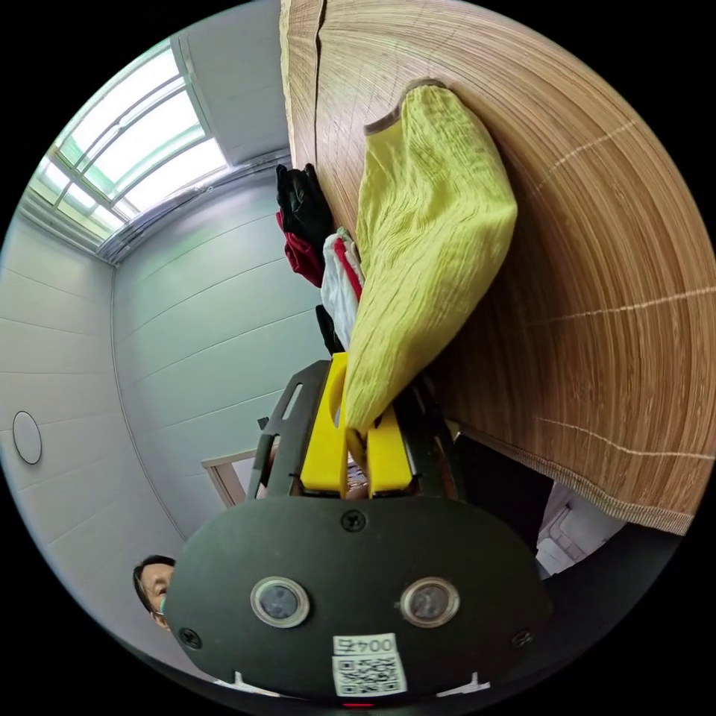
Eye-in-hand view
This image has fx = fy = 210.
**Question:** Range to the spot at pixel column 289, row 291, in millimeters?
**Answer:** I'd say 1958 millimeters.

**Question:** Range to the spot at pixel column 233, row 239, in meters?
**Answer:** I'd say 1.878 meters.

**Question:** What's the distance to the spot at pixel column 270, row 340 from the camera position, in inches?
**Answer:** Roughly 76.6 inches from the viewpoint.

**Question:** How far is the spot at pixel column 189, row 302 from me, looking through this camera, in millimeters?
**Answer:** That's 1814 millimeters.

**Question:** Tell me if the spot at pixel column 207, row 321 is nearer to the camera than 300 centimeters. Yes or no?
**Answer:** yes

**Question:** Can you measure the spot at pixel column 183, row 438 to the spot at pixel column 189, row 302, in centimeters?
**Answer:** Somewhere around 154.1 centimeters.

